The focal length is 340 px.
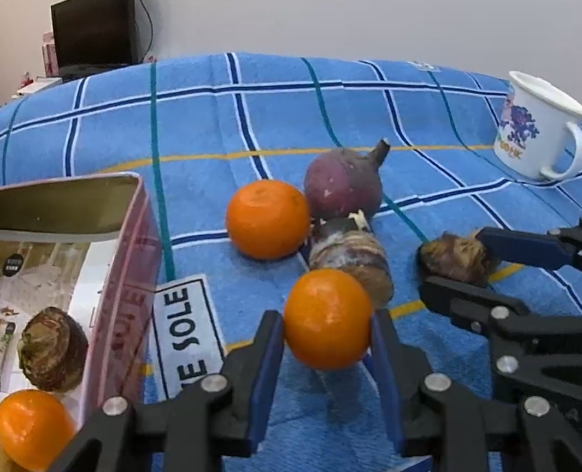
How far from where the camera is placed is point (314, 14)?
1083 millimetres

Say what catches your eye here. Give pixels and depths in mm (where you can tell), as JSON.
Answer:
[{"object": "pink tin", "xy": [129, 190]}, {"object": "round purple root", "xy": [345, 185], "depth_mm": 186}, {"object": "printed label", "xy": [189, 338], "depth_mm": 149}]

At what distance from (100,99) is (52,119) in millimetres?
51

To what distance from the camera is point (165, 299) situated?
6.50 inches

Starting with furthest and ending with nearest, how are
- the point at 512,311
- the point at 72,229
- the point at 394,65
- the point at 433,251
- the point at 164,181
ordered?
the point at 394,65, the point at 164,181, the point at 72,229, the point at 433,251, the point at 512,311

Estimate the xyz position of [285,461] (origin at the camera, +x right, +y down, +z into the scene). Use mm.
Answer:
(-4, 87, 108)

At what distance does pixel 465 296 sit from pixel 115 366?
5.68 inches

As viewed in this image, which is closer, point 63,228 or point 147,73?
point 63,228

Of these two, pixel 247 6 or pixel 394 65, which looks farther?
pixel 247 6

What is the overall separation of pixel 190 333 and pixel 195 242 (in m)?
0.063

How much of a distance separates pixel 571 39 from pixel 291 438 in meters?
1.396

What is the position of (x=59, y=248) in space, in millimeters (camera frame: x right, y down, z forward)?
(-152, 8, 181)

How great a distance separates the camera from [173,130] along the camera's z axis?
0.260m

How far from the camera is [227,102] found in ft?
0.917

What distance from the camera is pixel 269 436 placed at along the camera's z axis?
11.6cm

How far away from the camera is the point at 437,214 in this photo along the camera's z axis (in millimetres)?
224

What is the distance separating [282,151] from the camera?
26.5 centimetres

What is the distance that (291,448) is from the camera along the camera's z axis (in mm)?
113
